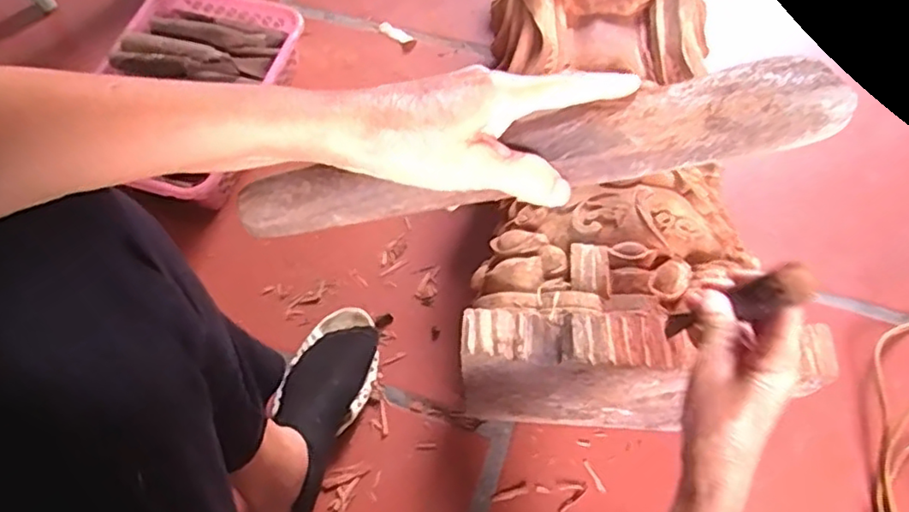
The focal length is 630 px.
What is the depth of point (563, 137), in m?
0.33
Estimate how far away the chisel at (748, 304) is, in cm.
42.7
